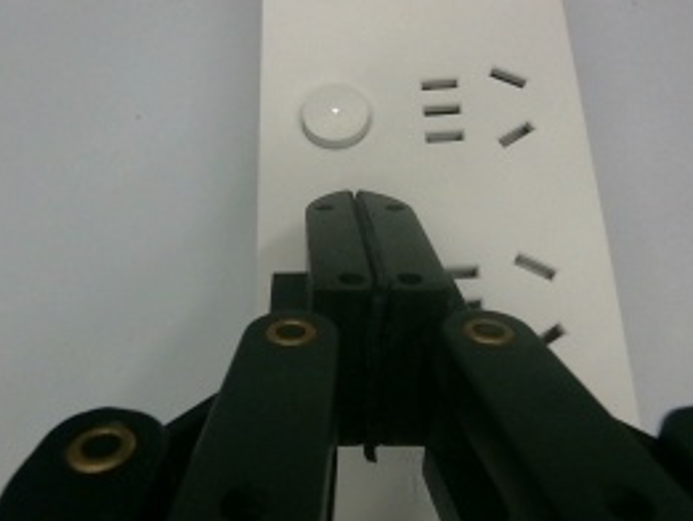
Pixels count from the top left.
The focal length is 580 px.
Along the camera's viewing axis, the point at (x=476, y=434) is 67mm out.
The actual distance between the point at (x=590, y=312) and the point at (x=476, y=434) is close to 54mm.
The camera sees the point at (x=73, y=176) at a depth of 164mm.
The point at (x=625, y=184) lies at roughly 153mm from the camera.
